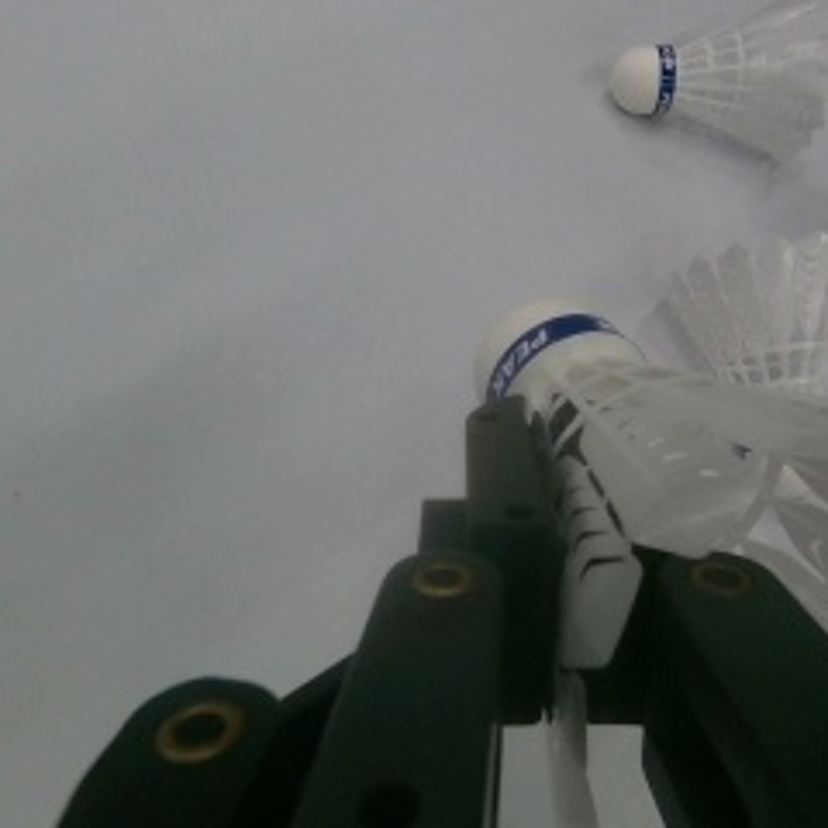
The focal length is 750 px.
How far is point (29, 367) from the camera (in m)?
0.202
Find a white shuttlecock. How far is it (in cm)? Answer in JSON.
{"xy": [736, 77], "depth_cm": 29.1}
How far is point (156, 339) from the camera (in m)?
0.215
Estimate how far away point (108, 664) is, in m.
0.179
